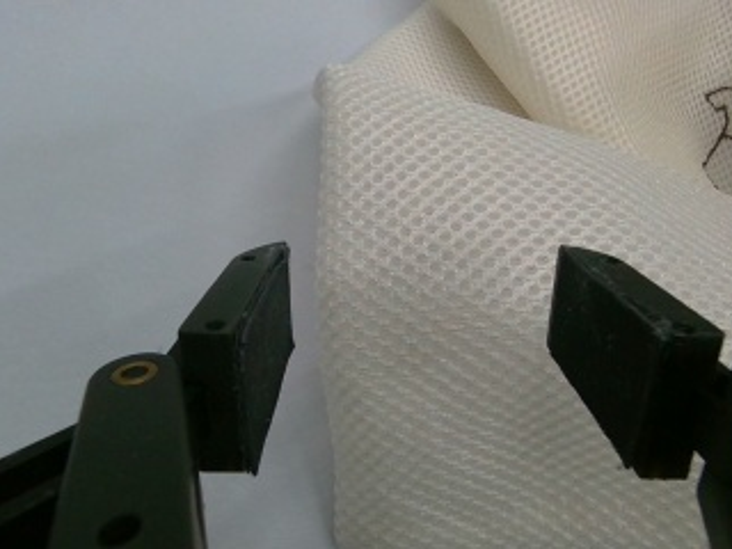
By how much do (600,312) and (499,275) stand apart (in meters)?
0.047

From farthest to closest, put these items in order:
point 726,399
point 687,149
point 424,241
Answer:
point 687,149, point 424,241, point 726,399

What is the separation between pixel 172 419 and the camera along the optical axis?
0.062 meters

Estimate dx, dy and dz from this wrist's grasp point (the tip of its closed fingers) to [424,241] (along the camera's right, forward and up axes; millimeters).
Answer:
(5, 27, 16)

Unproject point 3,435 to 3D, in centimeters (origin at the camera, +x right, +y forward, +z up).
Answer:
(-10.0, 13.7, -4.5)

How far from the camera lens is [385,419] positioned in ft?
0.468

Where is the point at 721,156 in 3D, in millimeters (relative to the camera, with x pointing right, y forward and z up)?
(177, 243, 59)

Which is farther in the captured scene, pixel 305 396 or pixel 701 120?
pixel 701 120

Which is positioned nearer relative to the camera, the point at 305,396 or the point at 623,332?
the point at 623,332

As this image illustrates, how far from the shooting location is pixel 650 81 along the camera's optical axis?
23.6 centimetres

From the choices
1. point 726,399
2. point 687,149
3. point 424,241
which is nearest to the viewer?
point 726,399

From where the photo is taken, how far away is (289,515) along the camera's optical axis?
0.485ft

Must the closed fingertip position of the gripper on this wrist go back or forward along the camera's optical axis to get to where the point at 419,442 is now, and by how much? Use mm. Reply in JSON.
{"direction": "forward", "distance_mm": 31}

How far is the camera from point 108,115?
184 millimetres

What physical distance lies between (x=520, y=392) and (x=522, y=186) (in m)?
0.062

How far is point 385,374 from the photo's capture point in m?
0.142

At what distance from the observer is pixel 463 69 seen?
9.28 inches

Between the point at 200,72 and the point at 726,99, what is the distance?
0.256 meters

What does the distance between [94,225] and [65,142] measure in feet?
0.114

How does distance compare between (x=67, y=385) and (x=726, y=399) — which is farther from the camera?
(x=67, y=385)

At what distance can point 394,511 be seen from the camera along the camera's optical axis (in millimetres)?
147

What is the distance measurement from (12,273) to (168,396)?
12.2cm

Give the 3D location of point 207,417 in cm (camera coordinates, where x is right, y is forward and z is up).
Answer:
(-2.5, 7.7, -2.2)

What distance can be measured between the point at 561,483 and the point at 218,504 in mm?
101

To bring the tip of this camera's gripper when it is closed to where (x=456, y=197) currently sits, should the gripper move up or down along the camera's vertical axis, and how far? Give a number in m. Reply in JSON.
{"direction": "up", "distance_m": 0.030}

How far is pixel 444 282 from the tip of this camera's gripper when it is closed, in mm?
31

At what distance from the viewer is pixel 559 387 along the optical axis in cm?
12.8
